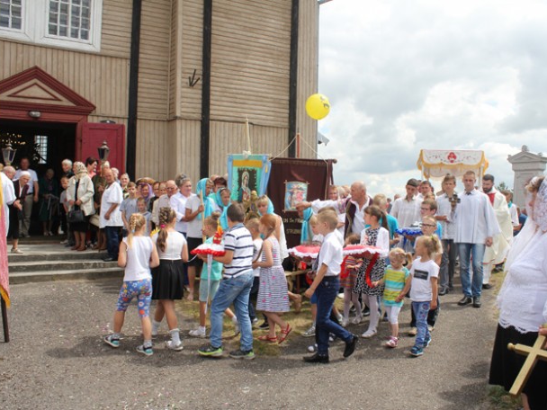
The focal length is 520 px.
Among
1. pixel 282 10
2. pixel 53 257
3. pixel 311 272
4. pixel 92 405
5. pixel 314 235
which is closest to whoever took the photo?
pixel 92 405

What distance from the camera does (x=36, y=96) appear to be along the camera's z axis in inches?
494

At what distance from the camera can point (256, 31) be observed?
15119mm

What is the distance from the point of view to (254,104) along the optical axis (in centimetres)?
1513

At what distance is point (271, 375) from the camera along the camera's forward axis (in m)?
5.34

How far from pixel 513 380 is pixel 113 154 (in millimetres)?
11643

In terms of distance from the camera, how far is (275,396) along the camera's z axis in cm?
477

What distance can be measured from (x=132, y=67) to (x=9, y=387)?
10.4 meters

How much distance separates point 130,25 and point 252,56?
3466 mm

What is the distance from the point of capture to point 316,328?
18.7ft

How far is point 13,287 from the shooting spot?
8812 mm

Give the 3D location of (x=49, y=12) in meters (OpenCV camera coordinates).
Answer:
(-5.48, -4.71, 12.77)

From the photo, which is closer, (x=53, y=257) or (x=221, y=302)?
(x=221, y=302)

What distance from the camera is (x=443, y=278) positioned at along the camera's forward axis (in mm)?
9118

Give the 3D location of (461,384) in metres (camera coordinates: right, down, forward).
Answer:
(1.87, 1.78, 5.12)

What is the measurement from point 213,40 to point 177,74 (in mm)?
1531

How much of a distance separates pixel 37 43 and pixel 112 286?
693 centimetres

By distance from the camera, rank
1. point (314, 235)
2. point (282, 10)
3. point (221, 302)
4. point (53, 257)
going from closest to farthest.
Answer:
point (221, 302)
point (314, 235)
point (53, 257)
point (282, 10)

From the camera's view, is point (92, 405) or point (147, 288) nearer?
point (92, 405)

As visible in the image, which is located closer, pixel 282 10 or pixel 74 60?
pixel 74 60

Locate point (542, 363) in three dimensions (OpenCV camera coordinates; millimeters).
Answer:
(1695, 1002, 3251)

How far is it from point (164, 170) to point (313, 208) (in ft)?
22.3

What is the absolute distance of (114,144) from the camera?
13331 millimetres
